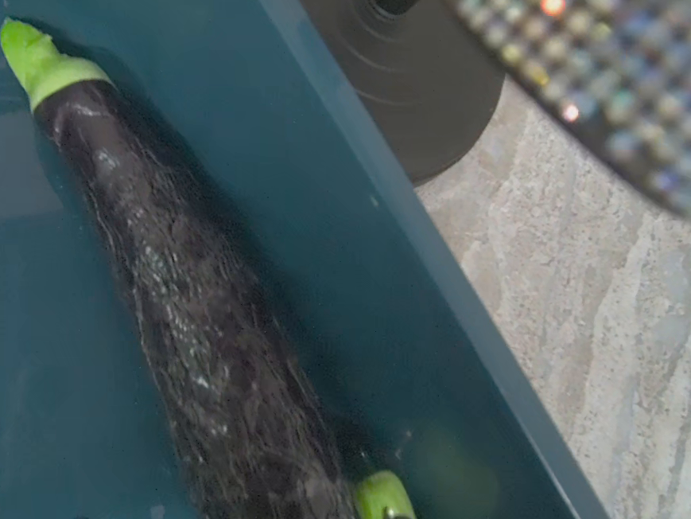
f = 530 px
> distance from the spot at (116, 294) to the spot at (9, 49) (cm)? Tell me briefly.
Straight-line distance, the spot at (116, 294) to the spot at (9, 49): 6.9cm.
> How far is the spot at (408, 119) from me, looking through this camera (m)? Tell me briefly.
Seen from the camera, the spot at (408, 119) lies at a depth of 0.193m.
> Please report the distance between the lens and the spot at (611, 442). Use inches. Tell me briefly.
The spot at (611, 442) appears at a camera distance of 9.1in.
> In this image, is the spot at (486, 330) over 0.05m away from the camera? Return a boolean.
true
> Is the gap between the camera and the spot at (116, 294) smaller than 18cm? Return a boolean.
true
